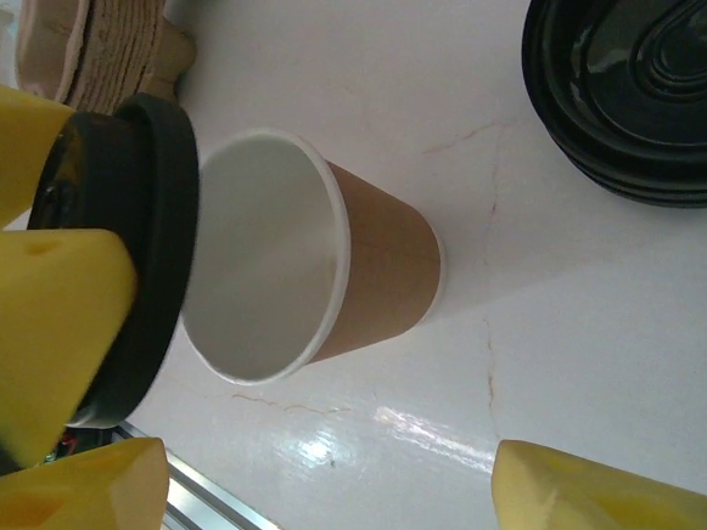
what depth is the lid near (619,75) at
A rough figure will do.

141mm.

Would the gripper have to move left or right to meet the lid near (619,75)?

Right.

Quick one: in the hand's frame, is the lid near (619,75) up or down from the tool line, and how far? A rough figure will do.

66mm up.

